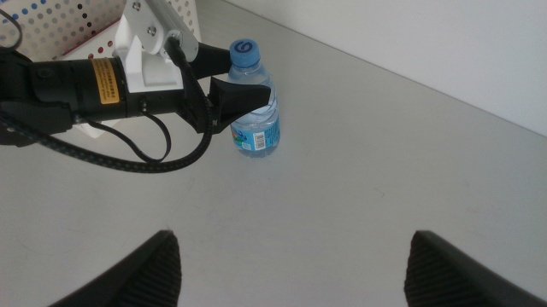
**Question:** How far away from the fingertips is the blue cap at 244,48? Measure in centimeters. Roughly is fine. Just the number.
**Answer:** 33

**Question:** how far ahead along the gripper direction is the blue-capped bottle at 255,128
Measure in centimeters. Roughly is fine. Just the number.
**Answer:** 35

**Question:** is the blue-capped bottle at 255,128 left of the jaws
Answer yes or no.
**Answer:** Yes.

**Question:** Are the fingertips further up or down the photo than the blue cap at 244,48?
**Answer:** Down.

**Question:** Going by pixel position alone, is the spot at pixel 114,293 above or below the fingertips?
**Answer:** Below.

